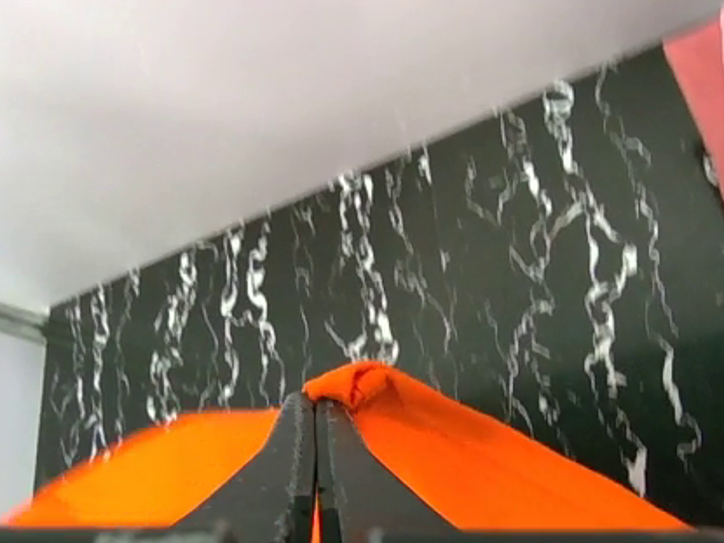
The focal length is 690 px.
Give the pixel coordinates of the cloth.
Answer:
(491, 456)

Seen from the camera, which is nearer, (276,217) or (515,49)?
(515,49)

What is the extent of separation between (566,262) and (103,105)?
41.1 centimetres

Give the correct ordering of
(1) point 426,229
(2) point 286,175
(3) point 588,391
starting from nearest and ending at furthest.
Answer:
(3) point 588,391 < (1) point 426,229 < (2) point 286,175

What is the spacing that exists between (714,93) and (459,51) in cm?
19.8

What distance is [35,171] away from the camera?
65.8 cm

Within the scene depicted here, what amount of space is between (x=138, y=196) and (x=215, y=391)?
22.4 cm

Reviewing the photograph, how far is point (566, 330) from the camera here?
1.807ft

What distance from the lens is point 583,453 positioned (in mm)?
510

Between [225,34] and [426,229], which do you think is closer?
[225,34]

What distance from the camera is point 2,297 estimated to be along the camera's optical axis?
2.973 ft

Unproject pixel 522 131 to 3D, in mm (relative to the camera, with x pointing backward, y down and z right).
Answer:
(-637, -125, 144)

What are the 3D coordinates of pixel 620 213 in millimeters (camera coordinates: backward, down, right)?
(-562, -45, 206)

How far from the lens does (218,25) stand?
1.712 ft

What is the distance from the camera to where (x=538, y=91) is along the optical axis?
2.104 feet

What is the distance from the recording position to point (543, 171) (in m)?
0.612

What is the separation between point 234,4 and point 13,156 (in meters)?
0.280

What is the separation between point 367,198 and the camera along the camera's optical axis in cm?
70.7
